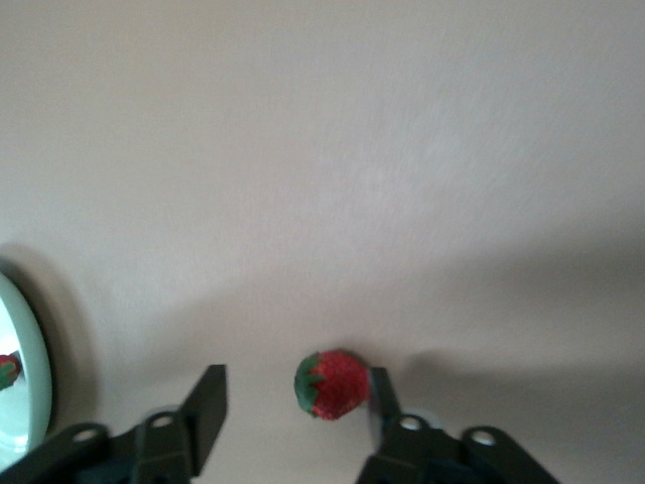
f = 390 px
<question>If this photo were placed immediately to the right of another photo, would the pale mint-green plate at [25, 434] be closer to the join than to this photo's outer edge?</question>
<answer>Yes</answer>
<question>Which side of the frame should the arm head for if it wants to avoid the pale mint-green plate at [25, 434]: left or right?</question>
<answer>Right</answer>
